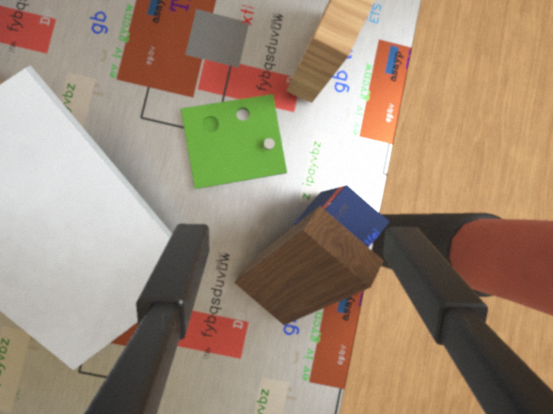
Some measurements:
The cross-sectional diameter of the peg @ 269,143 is 1 cm.
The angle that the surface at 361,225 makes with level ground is 0°.
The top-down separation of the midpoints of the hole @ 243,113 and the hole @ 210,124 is 4 cm.
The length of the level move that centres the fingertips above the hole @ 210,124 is 11 cm.
